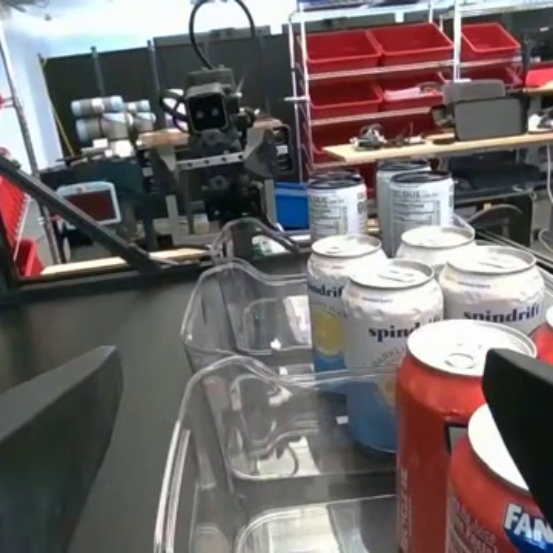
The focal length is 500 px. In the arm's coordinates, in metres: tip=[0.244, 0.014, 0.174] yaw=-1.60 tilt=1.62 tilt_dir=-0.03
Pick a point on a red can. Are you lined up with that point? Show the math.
Red can: pixel (495, 523)
Spot straight below the gripper: below the image
Offset right in the image ≈ 0.052 m
Offset up in the image ≈ 0.019 m
Image right, in the arm's axes = (cos(yaw), sin(yaw)) = (cos(-1.60), sin(-1.60)) = (-0.029, -1.000)
Image up, in the arm's axes = (-sin(yaw), cos(yaw)) = (1.000, -0.029)
Move = offset right · image right + offset up · image up = 0.052 · (-0.029, -1.000) + 0.019 · (1.000, -0.029) = (0.017, -0.053) m
Target = tip + move = (0.244, 0.014) + (0.017, -0.053) = (0.261, -0.039) m
Distance to move = √(0.017² + (-0.053)²) = 0.056 m
Lined up (within 0.02 m)? 0.056 ≥ 0.02, so no
